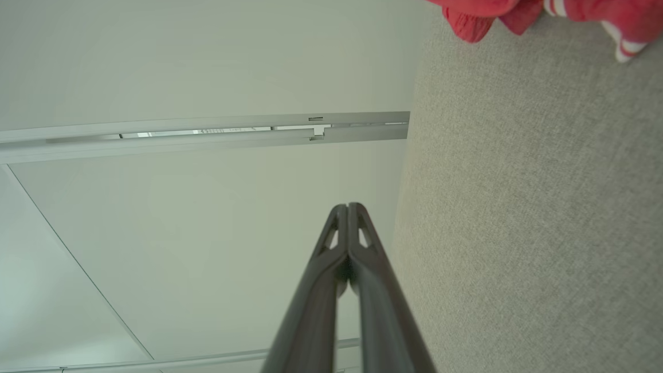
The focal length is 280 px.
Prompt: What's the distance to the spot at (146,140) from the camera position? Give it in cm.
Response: 56.8cm

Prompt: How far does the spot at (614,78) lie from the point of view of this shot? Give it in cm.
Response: 11.3cm

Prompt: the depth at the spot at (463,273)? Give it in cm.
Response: 23.6cm

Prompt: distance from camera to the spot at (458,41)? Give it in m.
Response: 0.228m

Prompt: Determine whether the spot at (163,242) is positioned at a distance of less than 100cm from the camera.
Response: yes

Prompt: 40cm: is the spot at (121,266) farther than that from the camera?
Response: yes

